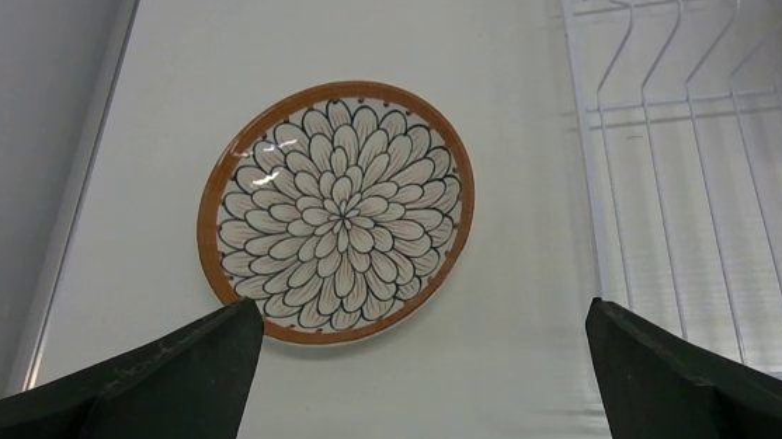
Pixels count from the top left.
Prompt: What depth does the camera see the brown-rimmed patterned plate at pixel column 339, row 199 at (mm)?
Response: About 419 millimetres.

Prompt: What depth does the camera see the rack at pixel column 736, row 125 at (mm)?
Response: About 396 millimetres.

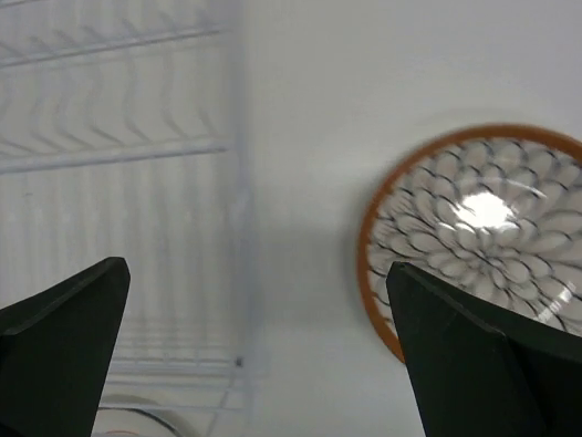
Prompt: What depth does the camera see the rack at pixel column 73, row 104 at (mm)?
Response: About 420 millimetres.

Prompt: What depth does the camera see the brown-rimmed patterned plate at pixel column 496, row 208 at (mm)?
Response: About 342 millimetres.

